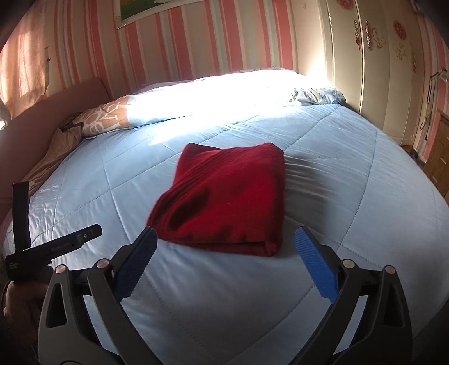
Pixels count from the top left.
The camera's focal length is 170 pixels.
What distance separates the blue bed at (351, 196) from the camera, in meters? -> Around 0.289m.
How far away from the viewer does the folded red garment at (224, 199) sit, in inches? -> Roughly 10.4in from the viewpoint.
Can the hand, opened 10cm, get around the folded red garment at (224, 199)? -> no
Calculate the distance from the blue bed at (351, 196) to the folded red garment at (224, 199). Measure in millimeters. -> I get 263mm.
